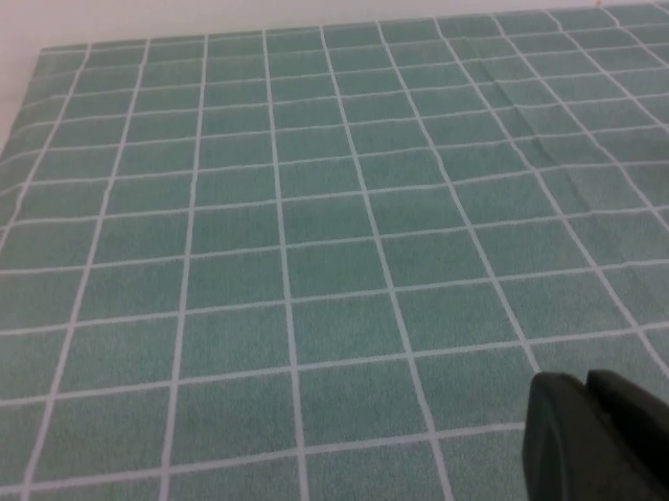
the depth at the spot at (645, 254)? (Unit: cm)
Answer: 31.3 cm
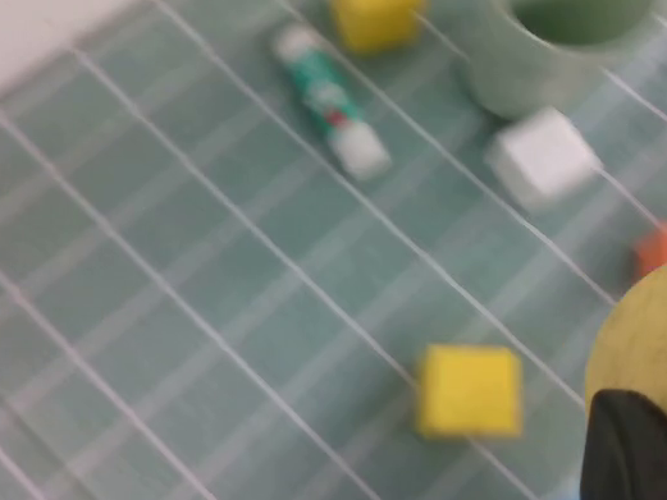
the depth at the spot at (630, 0)? (Unit: cm)
Answer: 35.0 cm
